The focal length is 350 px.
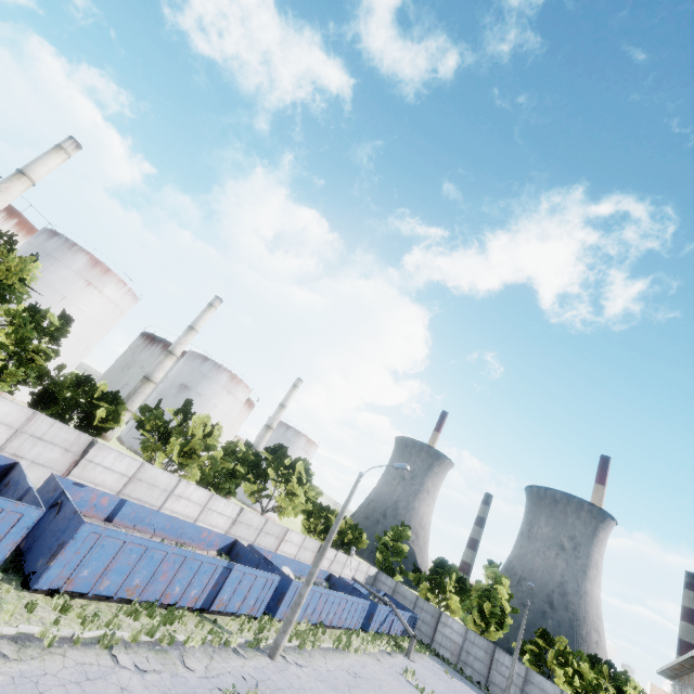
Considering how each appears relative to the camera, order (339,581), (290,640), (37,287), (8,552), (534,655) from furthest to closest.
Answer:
(37,287), (534,655), (339,581), (290,640), (8,552)

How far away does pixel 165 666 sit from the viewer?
36.7ft

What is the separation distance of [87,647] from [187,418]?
17.3 m

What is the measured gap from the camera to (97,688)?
29.3 ft

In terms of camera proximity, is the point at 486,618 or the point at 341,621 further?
the point at 486,618

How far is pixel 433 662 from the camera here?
32562 millimetres

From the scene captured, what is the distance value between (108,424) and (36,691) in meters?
14.2

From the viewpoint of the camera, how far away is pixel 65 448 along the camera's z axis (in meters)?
16.7

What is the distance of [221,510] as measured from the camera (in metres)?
24.2

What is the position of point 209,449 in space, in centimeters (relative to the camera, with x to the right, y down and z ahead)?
(-1042, 778, 2636)

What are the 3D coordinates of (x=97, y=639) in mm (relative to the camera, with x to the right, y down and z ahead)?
(-7631, 8922, 10594)

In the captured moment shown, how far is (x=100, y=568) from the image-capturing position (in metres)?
12.2

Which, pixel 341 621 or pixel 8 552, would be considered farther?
pixel 341 621

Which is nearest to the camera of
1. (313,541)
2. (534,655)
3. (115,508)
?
(115,508)

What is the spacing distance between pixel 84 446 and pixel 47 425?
195 cm

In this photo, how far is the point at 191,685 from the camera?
11000mm

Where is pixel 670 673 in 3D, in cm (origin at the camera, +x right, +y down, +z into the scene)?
(1702, 1719, 1825)

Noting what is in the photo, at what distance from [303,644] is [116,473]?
526 inches

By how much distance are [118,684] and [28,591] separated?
169 inches

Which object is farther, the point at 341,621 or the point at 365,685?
the point at 341,621

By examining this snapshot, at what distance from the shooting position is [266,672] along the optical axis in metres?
14.2

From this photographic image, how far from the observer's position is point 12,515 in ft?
33.2

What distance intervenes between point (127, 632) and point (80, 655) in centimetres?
229
